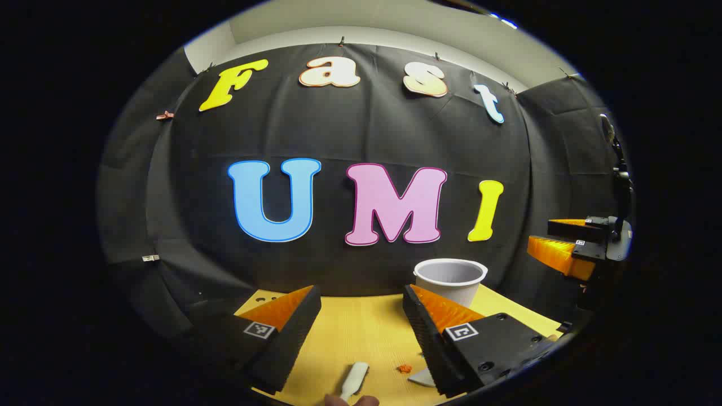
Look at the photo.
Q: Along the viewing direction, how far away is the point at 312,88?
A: 58.8 centimeters
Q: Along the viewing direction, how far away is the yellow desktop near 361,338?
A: 44.4 centimeters
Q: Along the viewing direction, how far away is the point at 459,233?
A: 69.8 centimeters
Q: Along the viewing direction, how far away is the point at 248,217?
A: 58.9 centimeters
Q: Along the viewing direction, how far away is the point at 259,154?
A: 57.3 centimeters
